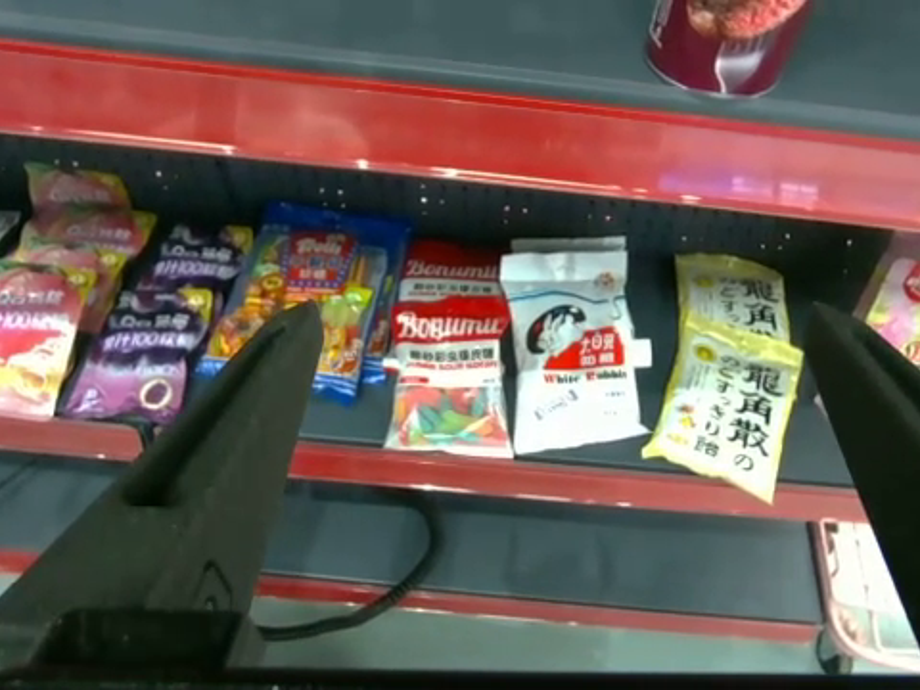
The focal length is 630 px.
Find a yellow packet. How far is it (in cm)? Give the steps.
Position in the image: (735, 374)
Edge pixels: (668, 388), (785, 425)
Size in pixels = √((785 − 668)² + (425 − 388)²) = 123 px
Real size ≈ 12.4 cm
Distance = focal length × real size ÷ size in pixels = 630 × 12.4 ÷ 123 = 63.5 cm
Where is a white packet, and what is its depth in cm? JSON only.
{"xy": [572, 345], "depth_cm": 66.0}
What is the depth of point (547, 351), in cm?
65.5
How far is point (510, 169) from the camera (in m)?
0.293
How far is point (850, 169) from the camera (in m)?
0.290
